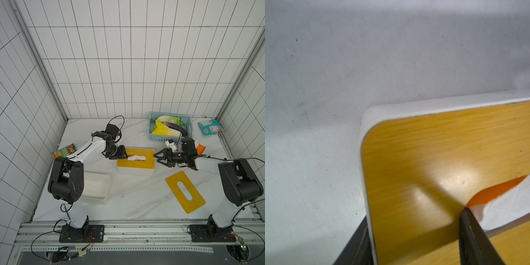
Could you estimate how far the yellow wood-grain lid @ (442,147) is from the camera in inches? Answer in JSON. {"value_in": 2.8}
At what distance from the camera does pixel (307,146) appear in inches? Answer in JSON. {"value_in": 5.7}
Estimate how far from the lens pixel (343,145) is. [inches] Answer in JSON. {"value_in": 6.0}
Need the farther of pixel (368,182) and pixel (351,91) from the camera. Answer in JSON. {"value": "pixel (351,91)"}
Give the depth of pixel (364,137) relative to the camera. [inches] Answer in JSON. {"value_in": 2.4}
Please report the distance between the lens and pixel (474,249). [inches] Answer in JSON. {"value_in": 2.5}
Distance from camera to pixel (377,219): does it exceed 1 inch? Answer in JSON. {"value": true}
